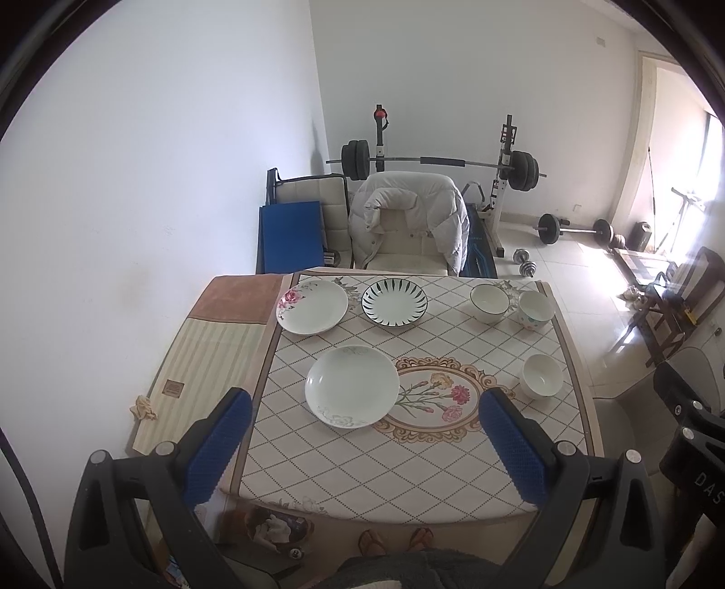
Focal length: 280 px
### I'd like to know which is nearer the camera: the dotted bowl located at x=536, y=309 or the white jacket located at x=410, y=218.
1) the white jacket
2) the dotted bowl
2) the dotted bowl

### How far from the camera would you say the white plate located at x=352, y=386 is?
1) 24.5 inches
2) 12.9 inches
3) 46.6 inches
1) 24.5 inches

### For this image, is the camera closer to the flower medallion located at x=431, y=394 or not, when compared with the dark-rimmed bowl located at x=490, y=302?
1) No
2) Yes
2) Yes

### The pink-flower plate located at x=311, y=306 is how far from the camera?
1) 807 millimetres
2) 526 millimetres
1) 807 millimetres

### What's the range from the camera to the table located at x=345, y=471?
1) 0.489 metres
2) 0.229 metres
1) 0.489 metres

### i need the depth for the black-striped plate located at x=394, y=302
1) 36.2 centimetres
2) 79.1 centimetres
2) 79.1 centimetres

